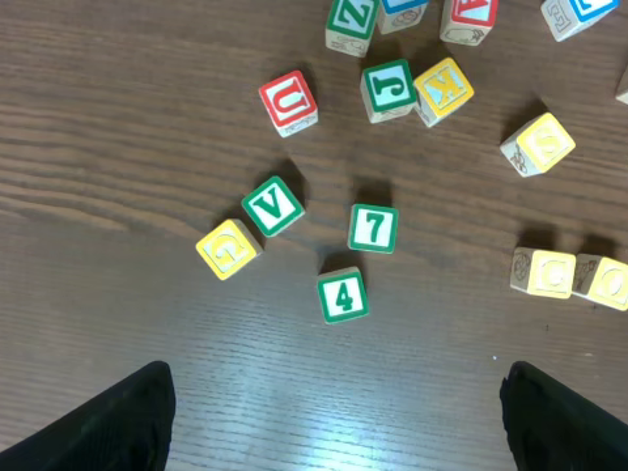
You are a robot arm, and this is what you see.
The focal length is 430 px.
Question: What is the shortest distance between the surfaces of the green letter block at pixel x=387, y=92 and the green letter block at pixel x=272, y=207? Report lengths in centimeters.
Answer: ~7.1 centimeters

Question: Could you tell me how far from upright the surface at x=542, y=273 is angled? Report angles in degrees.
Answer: ~89 degrees

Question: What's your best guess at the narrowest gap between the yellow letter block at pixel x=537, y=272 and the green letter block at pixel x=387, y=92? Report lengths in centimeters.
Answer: ~12.2 centimeters

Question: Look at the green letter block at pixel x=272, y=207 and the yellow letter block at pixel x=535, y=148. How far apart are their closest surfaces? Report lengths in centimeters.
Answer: ~14.2 centimeters

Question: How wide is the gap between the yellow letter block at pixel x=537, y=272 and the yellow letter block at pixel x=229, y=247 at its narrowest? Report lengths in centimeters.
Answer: ~17.8 centimeters

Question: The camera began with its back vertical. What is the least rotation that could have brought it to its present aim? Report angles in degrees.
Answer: ~87 degrees

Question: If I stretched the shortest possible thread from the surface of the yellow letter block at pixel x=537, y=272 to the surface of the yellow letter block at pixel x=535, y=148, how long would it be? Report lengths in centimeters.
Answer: ~4.9 centimeters

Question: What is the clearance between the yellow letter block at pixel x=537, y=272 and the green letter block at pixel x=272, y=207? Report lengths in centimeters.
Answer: ~15.0 centimeters

